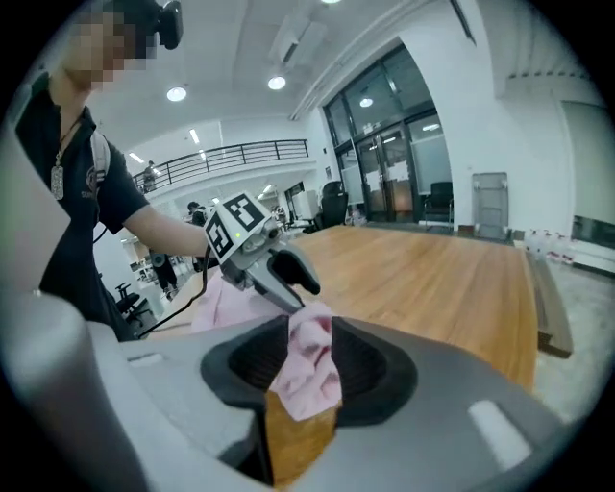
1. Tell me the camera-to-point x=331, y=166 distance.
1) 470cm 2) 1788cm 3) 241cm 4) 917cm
1)
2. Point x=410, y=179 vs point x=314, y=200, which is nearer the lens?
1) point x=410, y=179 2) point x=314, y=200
1)
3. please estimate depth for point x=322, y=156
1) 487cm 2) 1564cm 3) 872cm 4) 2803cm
1)
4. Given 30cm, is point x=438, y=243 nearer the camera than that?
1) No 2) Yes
1)
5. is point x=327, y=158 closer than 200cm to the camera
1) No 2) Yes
1)
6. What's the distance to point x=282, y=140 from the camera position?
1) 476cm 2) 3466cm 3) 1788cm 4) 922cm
1)
